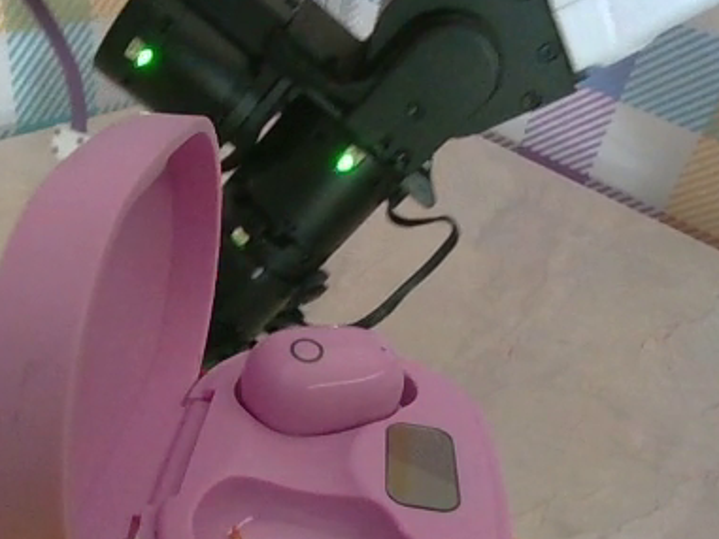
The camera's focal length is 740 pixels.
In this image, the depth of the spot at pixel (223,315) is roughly 32.0 cm.
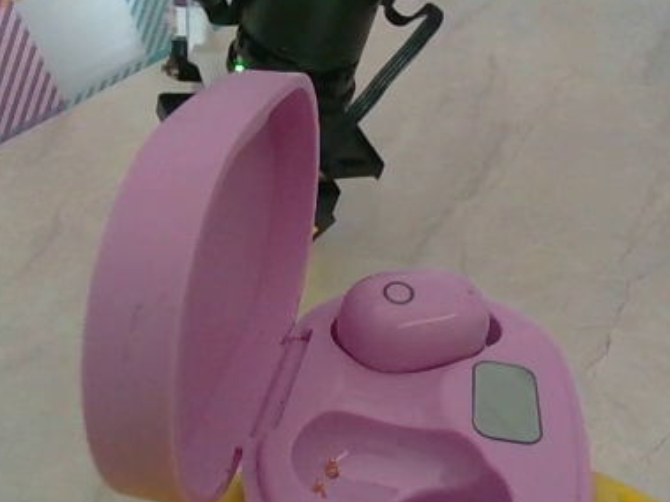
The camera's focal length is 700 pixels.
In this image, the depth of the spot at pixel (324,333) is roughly 9.8 cm.
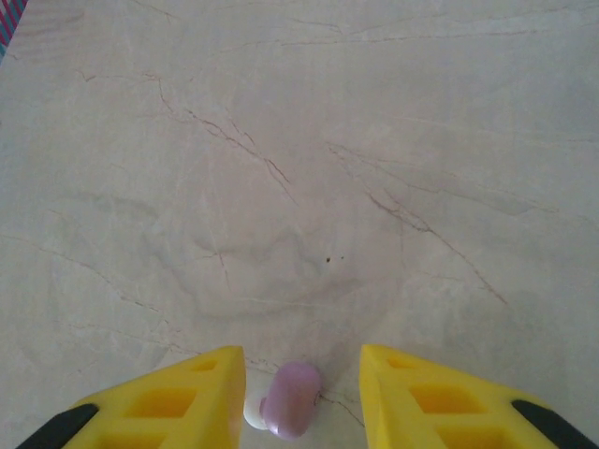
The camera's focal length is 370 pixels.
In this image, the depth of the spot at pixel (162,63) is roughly 19.5 cm.
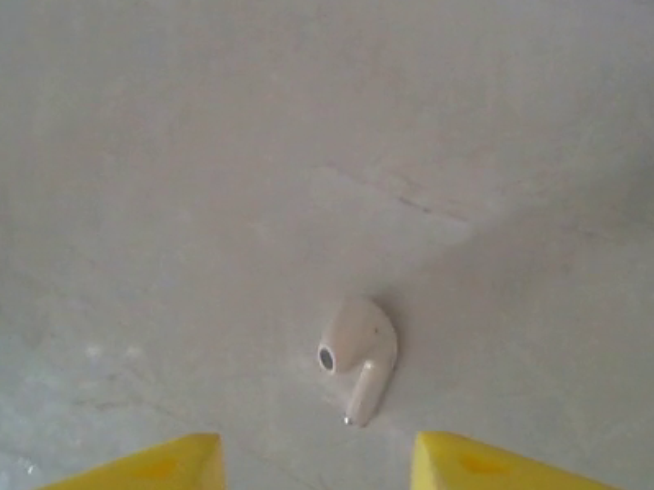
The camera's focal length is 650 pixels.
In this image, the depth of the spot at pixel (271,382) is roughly 17.1 cm.
